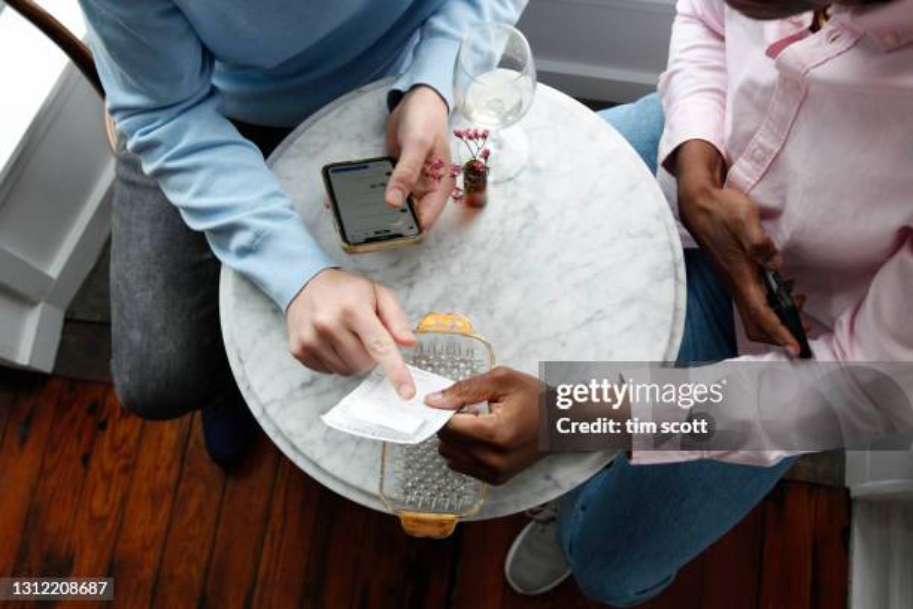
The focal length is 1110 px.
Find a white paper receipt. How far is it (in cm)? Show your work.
Pixel: (390, 409)
Opposite edges: (321, 417), (454, 411)
Size in the image = √((454 − 321)² + (417 − 411)²) = 133 px
Physical size ≈ 13.6 cm
Depth = focal length × physical size / size in the image = 1110 × 13.6 / 133 = 113.5 cm
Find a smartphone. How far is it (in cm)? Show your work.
Pixel: (369, 206)
Opposite edges: (336, 163), (397, 247)
Size in the image = √((397 − 336)² + (247 − 163)²) = 104 px
Physical size ≈ 11.7 cm
Depth = focal length × physical size / size in the image = 1110 × 11.7 / 104 = 124.9 cm
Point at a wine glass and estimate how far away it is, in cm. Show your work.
Pixel: (497, 93)
Opposite edges: (490, 24), (506, 181)
Size in the image = √((506 − 490)² + (181 − 24)²) = 158 px
Physical size ≈ 17.6 cm
Depth = focal length × physical size / size in the image = 1110 × 17.6 / 158 = 123.6 cm
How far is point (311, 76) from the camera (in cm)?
135.6
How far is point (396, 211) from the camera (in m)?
1.257
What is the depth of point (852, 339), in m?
1.223
